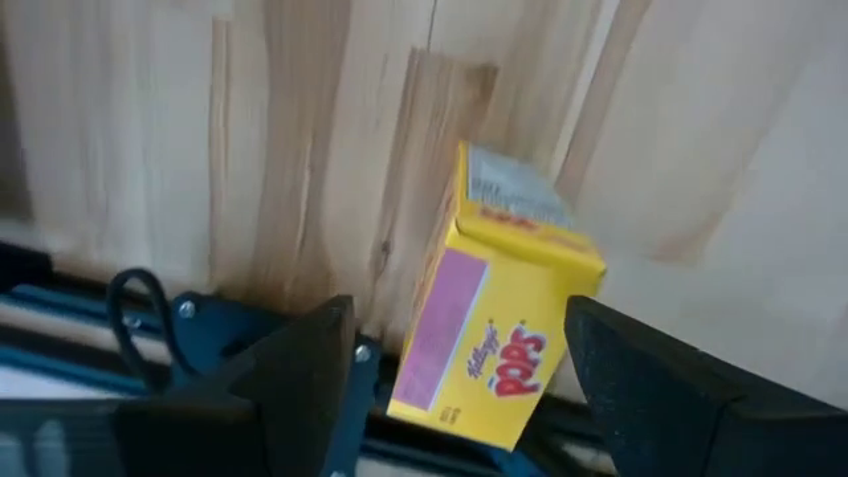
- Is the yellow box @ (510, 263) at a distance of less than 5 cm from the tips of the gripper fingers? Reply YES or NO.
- YES
